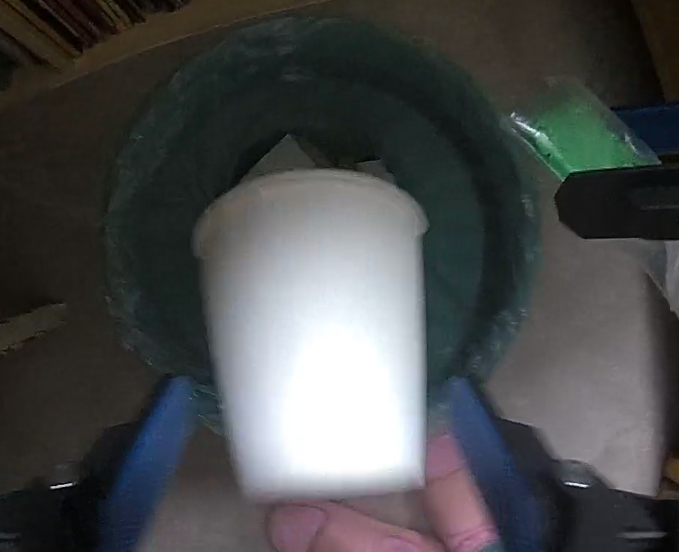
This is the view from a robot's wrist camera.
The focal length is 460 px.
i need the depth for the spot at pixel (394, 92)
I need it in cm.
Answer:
In camera coordinates, the spot at pixel (394, 92) has a depth of 29.0 centimeters.
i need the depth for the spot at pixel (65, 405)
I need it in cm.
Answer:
In camera coordinates, the spot at pixel (65, 405) has a depth of 47.3 centimeters.
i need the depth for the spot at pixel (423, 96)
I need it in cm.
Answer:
In camera coordinates, the spot at pixel (423, 96) has a depth of 27.6 centimeters.
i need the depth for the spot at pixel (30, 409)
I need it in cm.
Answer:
In camera coordinates, the spot at pixel (30, 409) has a depth of 46.5 centimeters.
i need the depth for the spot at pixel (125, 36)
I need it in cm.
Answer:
In camera coordinates, the spot at pixel (125, 36) has a depth of 43.9 centimeters.
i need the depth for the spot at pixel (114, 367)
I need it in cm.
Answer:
In camera coordinates, the spot at pixel (114, 367) has a depth of 48.0 centimeters.
